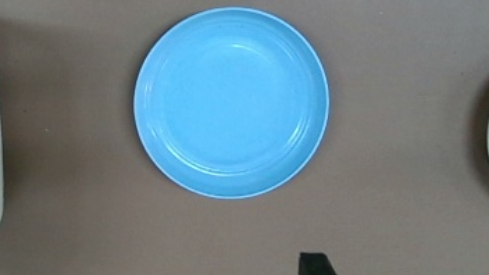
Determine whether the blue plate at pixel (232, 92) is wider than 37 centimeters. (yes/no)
no
